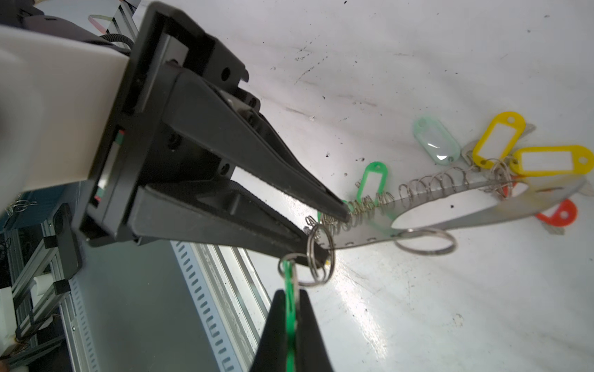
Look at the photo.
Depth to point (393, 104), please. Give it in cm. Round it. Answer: Roughly 24 cm
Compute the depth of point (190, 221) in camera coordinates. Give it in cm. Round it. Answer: Roughly 9 cm
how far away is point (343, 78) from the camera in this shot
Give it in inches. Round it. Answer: Roughly 10 in
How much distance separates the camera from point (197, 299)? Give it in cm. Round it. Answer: Roughly 36 cm
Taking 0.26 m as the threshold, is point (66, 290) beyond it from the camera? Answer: Yes
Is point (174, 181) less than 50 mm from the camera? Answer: No
